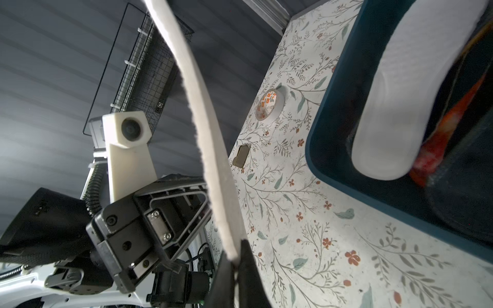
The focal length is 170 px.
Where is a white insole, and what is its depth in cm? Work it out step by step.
Position in the image: (434, 30)
Opposite edges: (378, 65), (437, 92)
Apparent span = √((437 - 378)² + (92 - 65)²) = 65 px
True span ≈ 7.3 cm
Distance = focal length · true span / apparent span = 170 · 7.3 / 65 = 19.1 cm
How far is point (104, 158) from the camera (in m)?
0.154
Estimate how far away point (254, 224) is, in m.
0.394
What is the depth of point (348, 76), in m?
0.243
